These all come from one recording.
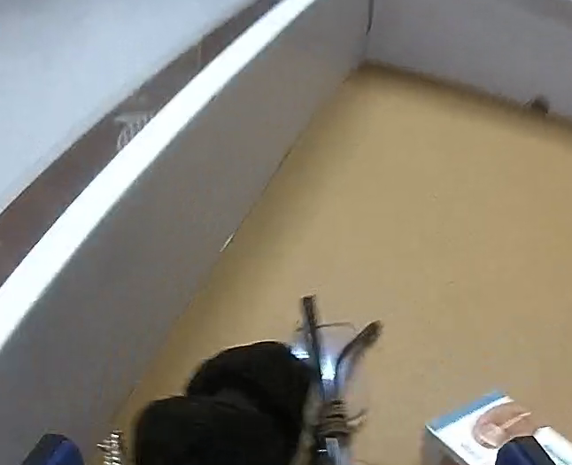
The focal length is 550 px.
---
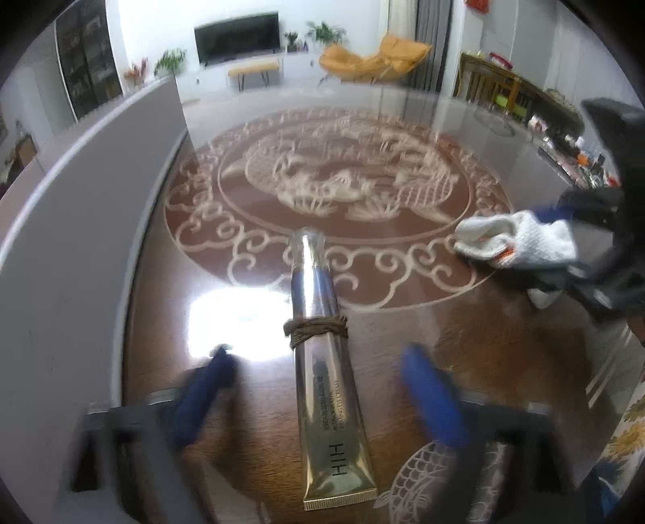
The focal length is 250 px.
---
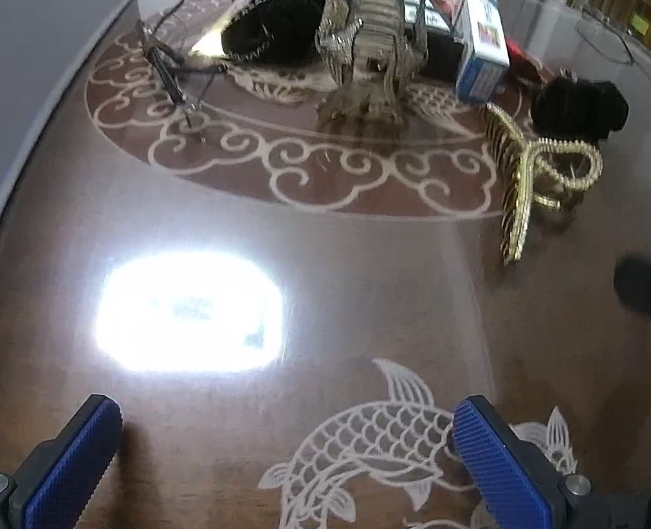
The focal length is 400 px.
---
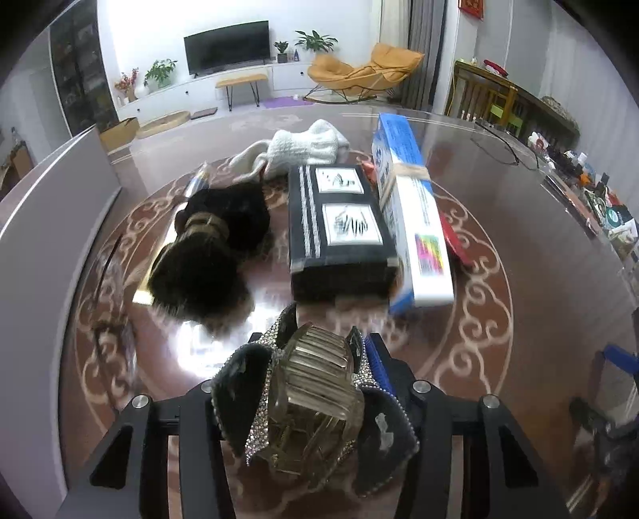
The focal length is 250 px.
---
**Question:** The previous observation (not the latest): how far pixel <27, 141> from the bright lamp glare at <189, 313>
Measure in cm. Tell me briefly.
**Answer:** It comes to 14.6 centimeters.

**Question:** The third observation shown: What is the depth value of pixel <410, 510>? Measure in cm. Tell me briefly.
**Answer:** It's roughly 10.0 centimeters from the lens.

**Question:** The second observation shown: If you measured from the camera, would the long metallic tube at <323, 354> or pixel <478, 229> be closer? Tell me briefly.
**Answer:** The long metallic tube at <323, 354>.

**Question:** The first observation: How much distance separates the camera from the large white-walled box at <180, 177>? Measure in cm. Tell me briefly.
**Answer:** 21.0 centimeters or so.

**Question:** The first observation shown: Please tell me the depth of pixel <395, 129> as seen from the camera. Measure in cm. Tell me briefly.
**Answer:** Approximately 34.5 centimeters.

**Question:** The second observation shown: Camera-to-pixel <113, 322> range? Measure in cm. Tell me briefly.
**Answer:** 10.8 centimeters or so.

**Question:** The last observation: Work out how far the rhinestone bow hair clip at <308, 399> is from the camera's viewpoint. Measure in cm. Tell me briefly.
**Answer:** The depth is 7.1 centimeters.

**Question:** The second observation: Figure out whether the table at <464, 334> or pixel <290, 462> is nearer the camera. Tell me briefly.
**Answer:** Pixel <290, 462>, I think.

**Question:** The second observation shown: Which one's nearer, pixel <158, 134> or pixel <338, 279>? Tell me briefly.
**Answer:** Pixel <338, 279>, it seems.

